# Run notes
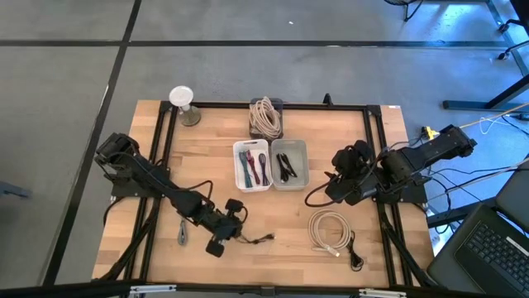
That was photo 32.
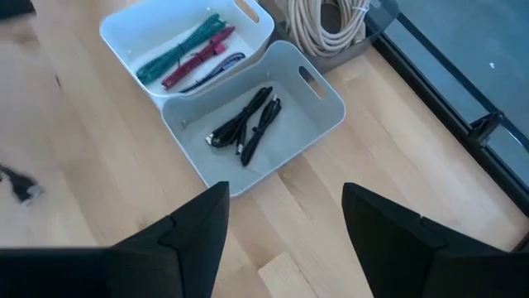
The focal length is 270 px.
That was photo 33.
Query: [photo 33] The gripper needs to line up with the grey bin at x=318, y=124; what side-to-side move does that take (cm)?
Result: Right: 6.9 cm.
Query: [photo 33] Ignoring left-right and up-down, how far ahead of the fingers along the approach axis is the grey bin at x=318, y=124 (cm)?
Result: 28.9 cm.
